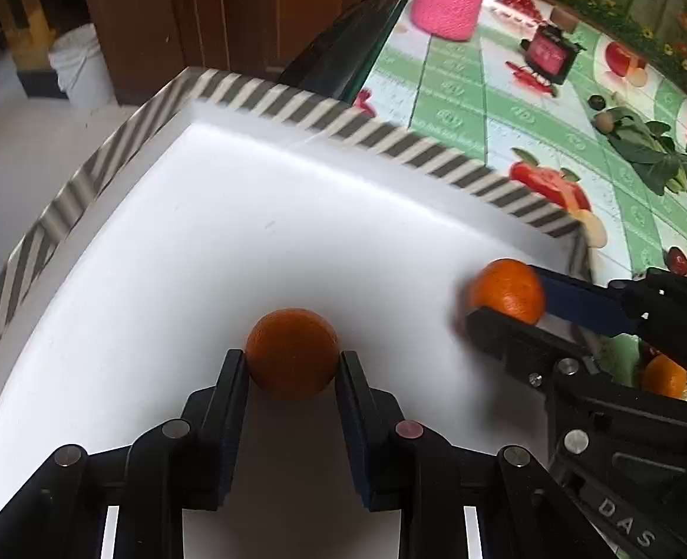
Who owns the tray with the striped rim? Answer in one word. Unknown
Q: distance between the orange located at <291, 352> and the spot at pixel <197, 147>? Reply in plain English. Estimated: 12.8cm.
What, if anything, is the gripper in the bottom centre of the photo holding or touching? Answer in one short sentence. It has a small round orange fruit between its two fingertips.
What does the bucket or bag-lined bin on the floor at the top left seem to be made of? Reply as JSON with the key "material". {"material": "plastic"}
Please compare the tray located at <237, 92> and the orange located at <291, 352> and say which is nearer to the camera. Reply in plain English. The orange is the nearer one.
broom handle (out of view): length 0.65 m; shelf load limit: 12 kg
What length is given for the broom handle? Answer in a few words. 0.65 m
